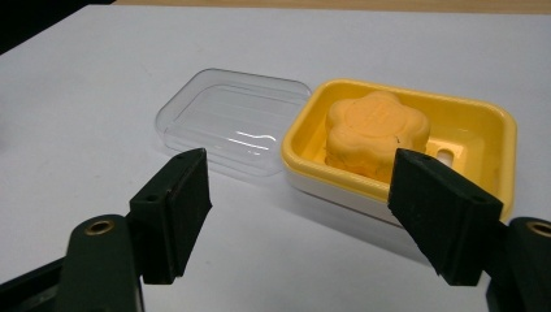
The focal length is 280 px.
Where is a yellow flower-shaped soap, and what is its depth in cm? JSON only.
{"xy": [373, 126], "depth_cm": 16.9}
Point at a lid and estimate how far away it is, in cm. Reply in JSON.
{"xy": [230, 113], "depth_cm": 27.0}
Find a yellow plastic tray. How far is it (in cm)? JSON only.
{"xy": [473, 128], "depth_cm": 18.7}
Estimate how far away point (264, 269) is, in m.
0.171
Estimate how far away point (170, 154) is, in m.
0.248
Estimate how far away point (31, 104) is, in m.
0.347
